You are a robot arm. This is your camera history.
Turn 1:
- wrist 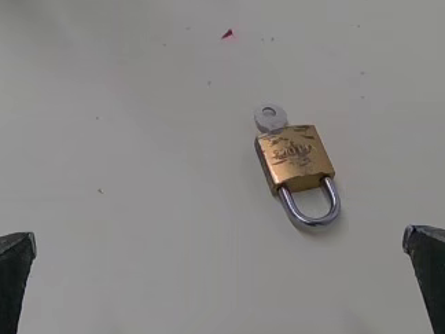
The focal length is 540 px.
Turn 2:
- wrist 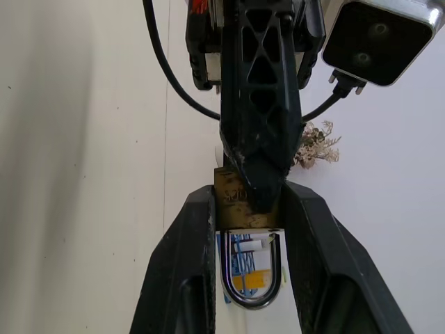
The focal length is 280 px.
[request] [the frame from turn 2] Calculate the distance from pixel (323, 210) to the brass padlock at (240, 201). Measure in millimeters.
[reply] 28 millimetres.
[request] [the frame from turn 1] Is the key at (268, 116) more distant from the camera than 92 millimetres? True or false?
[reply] True.
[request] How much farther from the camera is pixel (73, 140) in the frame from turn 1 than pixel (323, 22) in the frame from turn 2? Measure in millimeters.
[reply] 92 millimetres.
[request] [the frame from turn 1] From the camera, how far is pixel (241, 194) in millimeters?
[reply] 201 millimetres.
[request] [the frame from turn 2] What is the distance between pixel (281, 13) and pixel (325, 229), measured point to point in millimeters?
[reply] 78 millimetres.
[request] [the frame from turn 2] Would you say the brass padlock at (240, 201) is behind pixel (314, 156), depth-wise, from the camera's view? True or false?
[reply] False.
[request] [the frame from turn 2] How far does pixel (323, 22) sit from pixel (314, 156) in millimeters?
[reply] 611 millimetres.
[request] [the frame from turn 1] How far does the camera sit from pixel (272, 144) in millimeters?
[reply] 203 millimetres.
